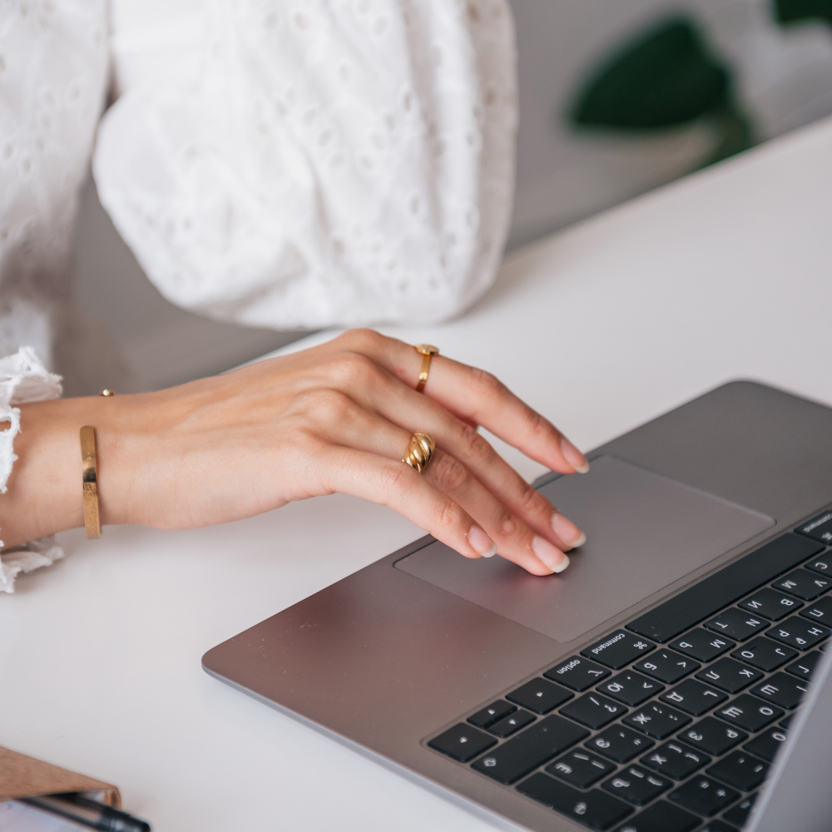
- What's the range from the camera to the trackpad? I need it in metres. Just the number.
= 0.661
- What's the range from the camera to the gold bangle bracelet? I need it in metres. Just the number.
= 0.688
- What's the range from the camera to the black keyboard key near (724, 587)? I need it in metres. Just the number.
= 0.628
